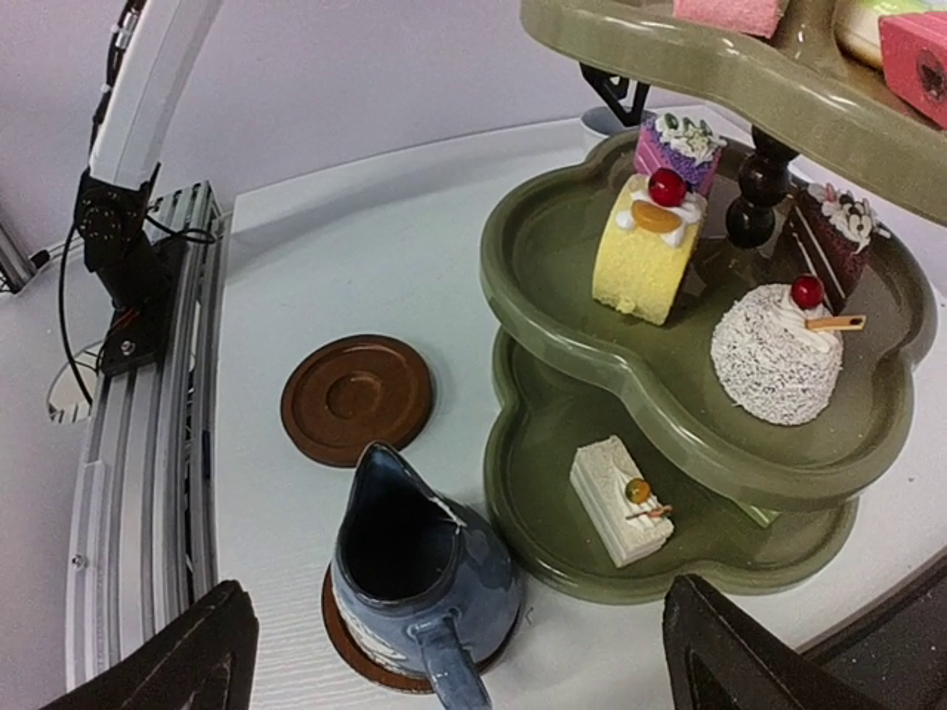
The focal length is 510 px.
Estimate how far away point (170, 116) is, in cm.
32.2
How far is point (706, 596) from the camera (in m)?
0.082
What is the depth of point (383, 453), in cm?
21.1
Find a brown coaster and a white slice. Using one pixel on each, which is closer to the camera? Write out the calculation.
Brown coaster: at (363, 391), depth: about 35.6 cm
White slice: at (602, 466), depth: about 26.6 cm
Comparison: 26.6 < 35.6
Answer: white slice
